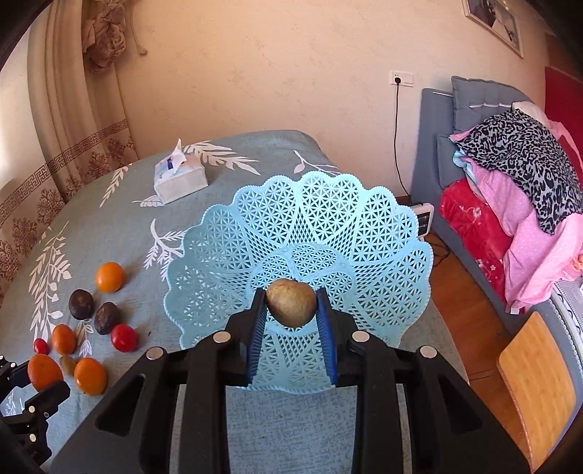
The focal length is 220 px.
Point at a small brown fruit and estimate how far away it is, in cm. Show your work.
Location: (290, 300)
Opposite edges: (285, 326), (295, 281)
Size in pixels = sqrt((295 - 285)^2 + (326 - 281)^2) = 46 px
Real size: about 2.4 cm
Depth = focal length * real size / size in pixels = 220 * 2.4 / 46 = 11.5 cm
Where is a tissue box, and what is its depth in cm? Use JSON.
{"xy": [179, 175], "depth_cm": 34.0}
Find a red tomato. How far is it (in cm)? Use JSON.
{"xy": [124, 338], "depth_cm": 15.6}
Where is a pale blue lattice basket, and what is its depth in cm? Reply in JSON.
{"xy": [319, 229], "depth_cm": 24.5}
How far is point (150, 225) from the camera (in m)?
0.313
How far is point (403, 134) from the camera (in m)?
1.178
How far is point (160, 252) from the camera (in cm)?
26.7
